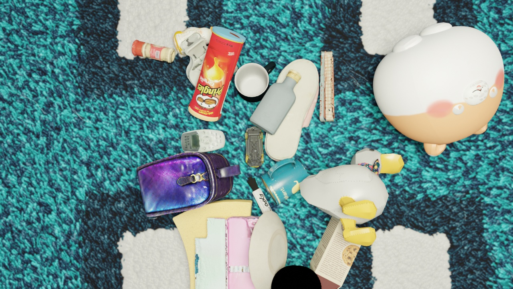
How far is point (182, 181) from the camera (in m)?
0.811
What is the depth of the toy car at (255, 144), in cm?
95.6
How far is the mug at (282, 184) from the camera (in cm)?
91.2
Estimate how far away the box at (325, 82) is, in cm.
95.2
